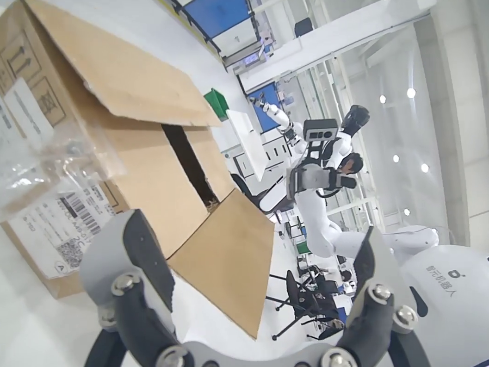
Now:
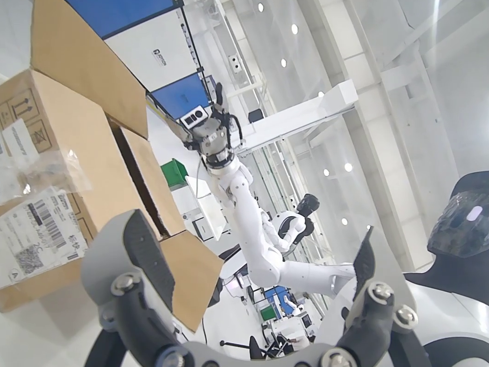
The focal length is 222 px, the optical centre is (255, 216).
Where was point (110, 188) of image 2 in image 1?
[149, 161]
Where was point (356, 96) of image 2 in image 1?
[434, 0]
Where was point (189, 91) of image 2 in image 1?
[226, 1]
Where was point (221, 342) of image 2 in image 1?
hidden
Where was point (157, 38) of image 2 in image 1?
out of view
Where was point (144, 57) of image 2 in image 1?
out of view
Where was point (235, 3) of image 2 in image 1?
out of view
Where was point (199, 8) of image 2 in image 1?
out of view
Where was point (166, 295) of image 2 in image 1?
on the gripper
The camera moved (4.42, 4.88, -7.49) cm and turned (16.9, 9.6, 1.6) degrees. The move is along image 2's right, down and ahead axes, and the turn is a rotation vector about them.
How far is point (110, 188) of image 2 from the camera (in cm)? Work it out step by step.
Match in image 1: (149, 161)
Lens distortion: too large to triangulate
Depth by eye: about 28.2 cm
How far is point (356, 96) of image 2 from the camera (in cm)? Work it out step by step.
Match in image 1: (434, 0)
Lens distortion: too large to triangulate
Depth by eye: about 424.9 cm
